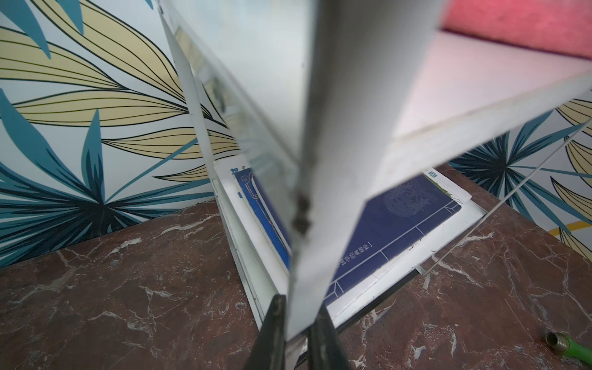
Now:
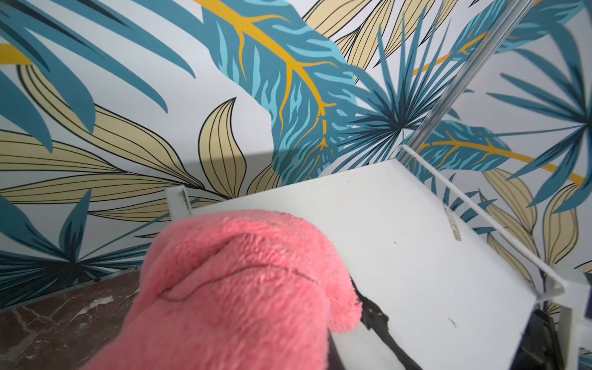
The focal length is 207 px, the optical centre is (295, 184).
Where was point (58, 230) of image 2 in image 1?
[79, 161]
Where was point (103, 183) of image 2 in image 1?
[109, 103]
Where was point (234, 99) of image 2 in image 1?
out of view
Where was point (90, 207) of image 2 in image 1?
[102, 134]
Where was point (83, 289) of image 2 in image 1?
[115, 233]
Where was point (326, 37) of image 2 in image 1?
out of view
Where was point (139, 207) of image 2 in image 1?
[150, 138]
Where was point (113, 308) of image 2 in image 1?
[141, 247]
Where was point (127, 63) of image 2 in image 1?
out of view
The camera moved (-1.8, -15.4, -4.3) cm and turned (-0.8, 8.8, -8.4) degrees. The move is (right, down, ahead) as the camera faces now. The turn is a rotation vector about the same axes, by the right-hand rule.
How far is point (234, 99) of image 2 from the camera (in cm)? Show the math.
In image 1: out of view, so can't triangulate
Depth ≈ 31.3 cm
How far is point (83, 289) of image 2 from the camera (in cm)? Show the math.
In image 1: (115, 233)
Lens distortion: small, but non-square pixels can throw off triangulation
Depth ≈ 38.2 cm
